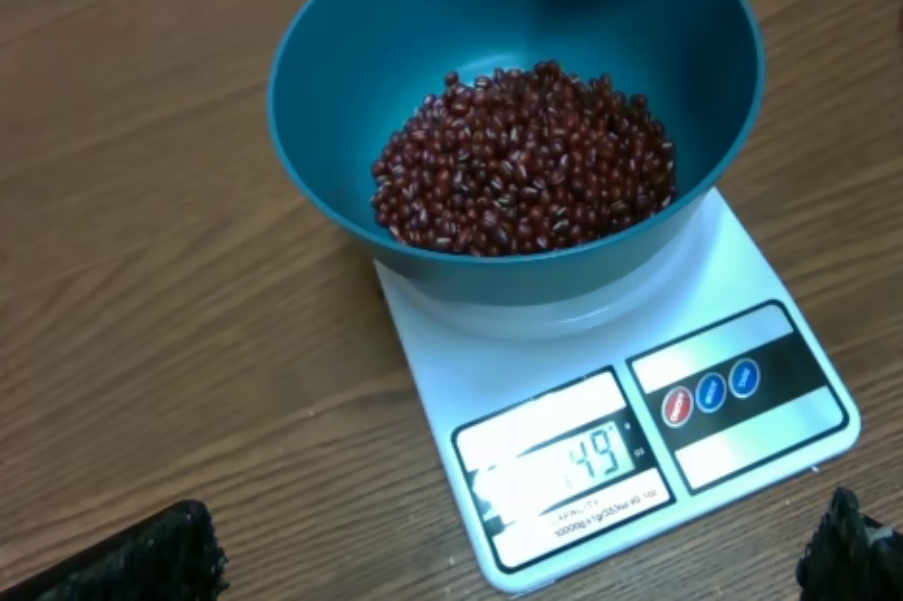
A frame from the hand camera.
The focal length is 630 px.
The blue bowl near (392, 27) is positioned to the gripper's left.
With the gripper as reference, the scale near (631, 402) sits to the right.
Relative to the camera, the scale sits at a depth of 0.237 m.
For the fingertips to be even with the blue bowl, the arm must advance 0.217 m.
